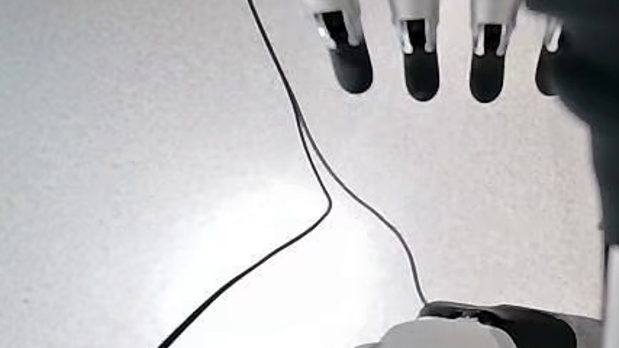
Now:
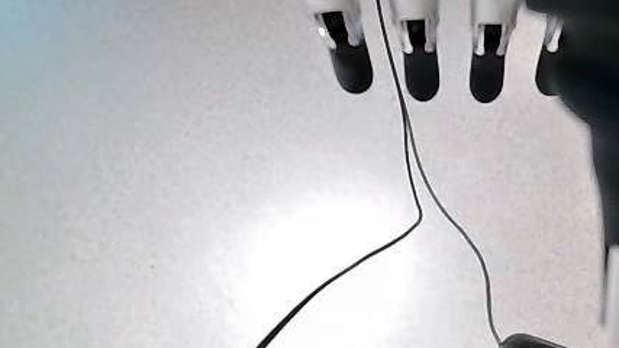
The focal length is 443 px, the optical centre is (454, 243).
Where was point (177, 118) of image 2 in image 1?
[29, 133]
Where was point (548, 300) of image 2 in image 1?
[459, 266]
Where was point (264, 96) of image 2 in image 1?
[126, 96]
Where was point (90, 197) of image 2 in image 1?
out of view
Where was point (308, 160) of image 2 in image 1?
[186, 159]
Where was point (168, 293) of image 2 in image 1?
[50, 327]
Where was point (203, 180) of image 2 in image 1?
[70, 197]
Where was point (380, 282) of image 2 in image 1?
[285, 276]
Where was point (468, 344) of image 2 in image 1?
[386, 322]
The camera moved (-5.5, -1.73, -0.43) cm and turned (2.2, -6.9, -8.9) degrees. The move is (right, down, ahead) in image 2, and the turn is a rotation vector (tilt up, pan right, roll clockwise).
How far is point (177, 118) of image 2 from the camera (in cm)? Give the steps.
Match in image 1: (29, 133)
Lens distortion: too large to triangulate
Depth by eye ≈ 76.7 cm
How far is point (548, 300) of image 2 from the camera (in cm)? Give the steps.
Match in image 1: (459, 266)
Lens distortion: small
With the camera's turn undone = (459, 266) rotated by (-2.2, 6.9, 8.9) degrees = (508, 288)
Disparity in x = 508 − 548 = -40 px
Pixels from centre = 508 − 454 = 54 px
Depth = (focal length × move right − pixels from centre × move ahead) ÷ disparity = (443 × (-5.5) − 54 × (-0.43)) ÷ (-40) = (-2436.5 − (-23.22)) ÷ (-40) = -2413.28 ÷ (-40) = 60.3 cm
